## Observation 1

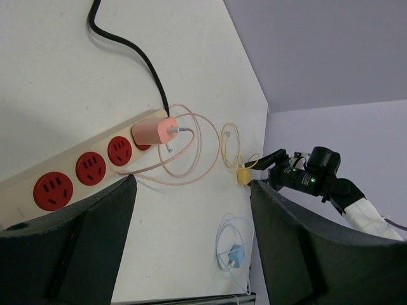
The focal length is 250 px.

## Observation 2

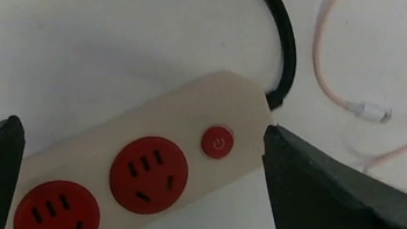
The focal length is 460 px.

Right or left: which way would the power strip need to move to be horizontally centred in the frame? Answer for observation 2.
right
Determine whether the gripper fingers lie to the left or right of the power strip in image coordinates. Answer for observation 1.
right
